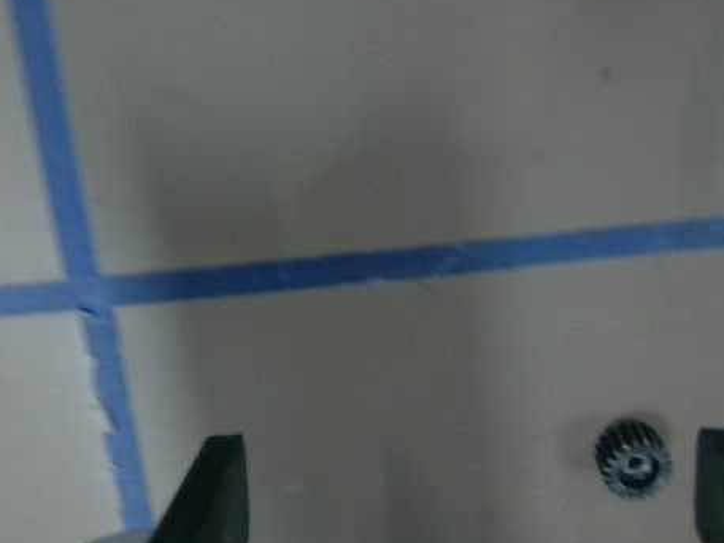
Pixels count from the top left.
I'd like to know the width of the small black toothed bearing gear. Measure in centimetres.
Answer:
2.0
